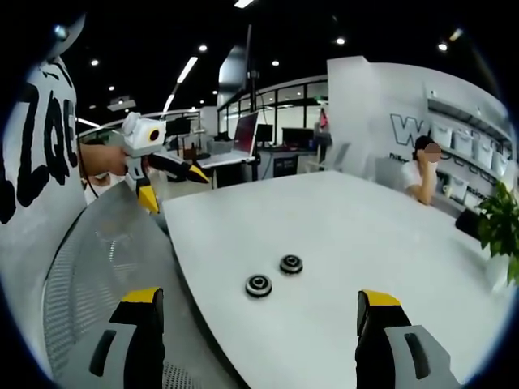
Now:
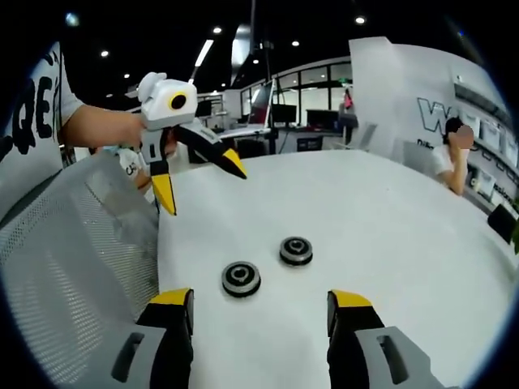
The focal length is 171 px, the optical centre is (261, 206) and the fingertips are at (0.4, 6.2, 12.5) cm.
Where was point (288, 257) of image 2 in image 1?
[286, 268]
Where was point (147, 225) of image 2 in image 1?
[160, 243]
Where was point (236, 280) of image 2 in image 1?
[256, 287]
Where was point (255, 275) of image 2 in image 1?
[268, 281]
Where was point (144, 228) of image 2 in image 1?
[157, 245]
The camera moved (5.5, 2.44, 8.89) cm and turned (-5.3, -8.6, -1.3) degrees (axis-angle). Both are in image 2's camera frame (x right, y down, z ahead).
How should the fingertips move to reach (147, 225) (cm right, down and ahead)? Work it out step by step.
Same point in image 1: (160, 243)
Lens distortion: too large to triangulate
Estimated depth ~ 26.9 cm
Right of the camera ~ -21.3 cm
Down from the camera ~ 3.7 cm
From the fingertips = (right, down, depth) - fingertips = (-21.3, 3.7, 26.9) - (0.4, 6.2, 12.5) = (-21.7, -2.5, 14.4) cm
If I closed now, would that point be between the fingertips? no
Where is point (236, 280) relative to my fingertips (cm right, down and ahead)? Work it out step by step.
Same point in image 1: (256, 287)
Lens distortion: small
With the camera's turn undone = (256, 287) rotated by (5.3, 8.6, 1.3) degrees = (280, 269)
Parallax in x = 280 - 236 = 44 px
Pixels from centre = 280 - 261 = 19 px
Depth = (focal length * move right - pixels from centre * move ahead) / parallax = (171 * 5.5 - 19 * 8.89) / 44 = (940.5 - 168.91) / 44 = 771.59 / 44 = 17.5 cm
Right of the camera ~ -2.8 cm
Down from the camera ~ 8.2 cm
From the fingertips = (right, down, depth) - fingertips = (-2.8, 8.2, 17.5) - (0.4, 6.2, 12.5) = (-3.2, 2.0, 5.0) cm
If I closed now, would that point be between the fingertips? no
